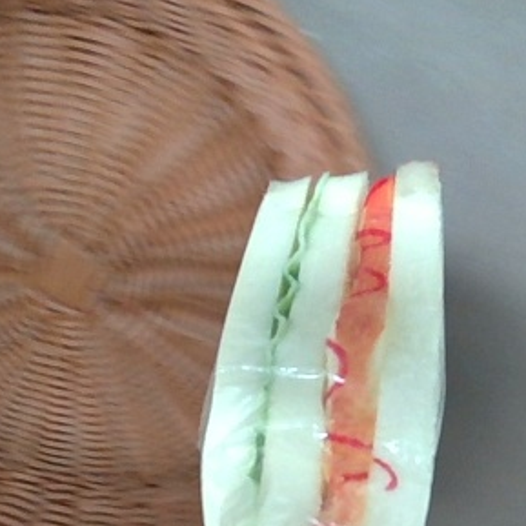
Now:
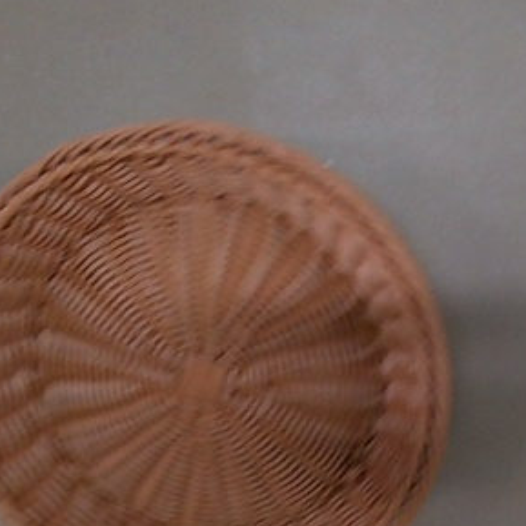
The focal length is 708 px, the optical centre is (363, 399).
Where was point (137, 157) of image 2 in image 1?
out of view
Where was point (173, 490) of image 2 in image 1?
[6, 404]
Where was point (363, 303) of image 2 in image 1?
hidden
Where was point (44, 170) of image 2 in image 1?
out of view
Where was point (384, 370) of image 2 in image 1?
hidden
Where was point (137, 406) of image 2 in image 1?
out of view
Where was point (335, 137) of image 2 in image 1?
out of view
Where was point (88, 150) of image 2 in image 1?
out of view
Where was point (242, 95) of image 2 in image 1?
out of view
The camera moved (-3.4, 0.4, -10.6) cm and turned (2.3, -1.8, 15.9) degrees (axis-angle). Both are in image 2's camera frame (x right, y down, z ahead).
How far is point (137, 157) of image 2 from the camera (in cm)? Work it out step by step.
Match in image 1: out of view, so can't triangulate
Estimated depth ≈ 36.6 cm
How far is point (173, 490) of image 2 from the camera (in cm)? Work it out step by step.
Match in image 1: (6, 404)
Lens distortion: small
With the camera's turn undone = (6, 404) rotated by (-2.3, 1.8, -15.9) degrees = (51, 525)
Disparity in x = 51 - 173 = -122 px
Pixels from centre = 51 - 363 = -312 px
Depth = (focal length · move right - pixels from centre · move ahead) / disparity = (708 · (-3.4) - (-312) · (-10.6)) / (-122) = (-2407.2 - 3307.2) / (-122) = -5714.4 / (-122) = 46.8 cm
